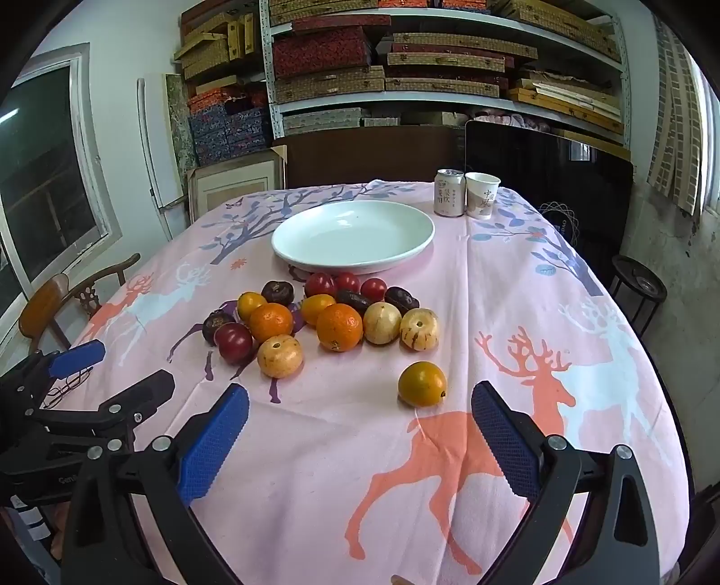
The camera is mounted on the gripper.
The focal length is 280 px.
Report the point-to-point distance between the white plate at pixel (346, 236) and the orange at pixel (338, 326).
25.3 cm
Which of the two, the orange at pixel (338, 326) or the can at pixel (448, 179), is further from the camera?
The can
The can at pixel (448, 179) and the paper cup at pixel (481, 186): distance?
6.5 cm
